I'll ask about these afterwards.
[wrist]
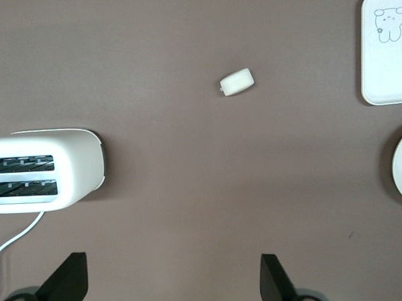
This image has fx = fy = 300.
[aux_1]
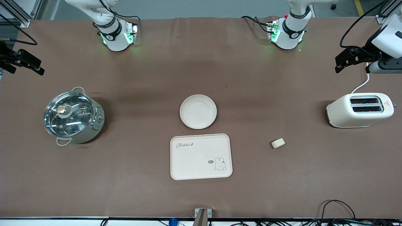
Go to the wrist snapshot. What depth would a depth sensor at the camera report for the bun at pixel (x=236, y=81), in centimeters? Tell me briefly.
About 57.2 centimetres.
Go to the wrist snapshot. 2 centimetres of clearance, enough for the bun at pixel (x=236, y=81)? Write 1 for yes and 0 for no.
0
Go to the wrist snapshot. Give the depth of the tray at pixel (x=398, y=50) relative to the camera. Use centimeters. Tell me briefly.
58.0 centimetres from the camera.
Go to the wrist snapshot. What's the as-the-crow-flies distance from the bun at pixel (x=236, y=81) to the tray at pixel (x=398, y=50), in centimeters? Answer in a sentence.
The distance is about 33.0 centimetres.
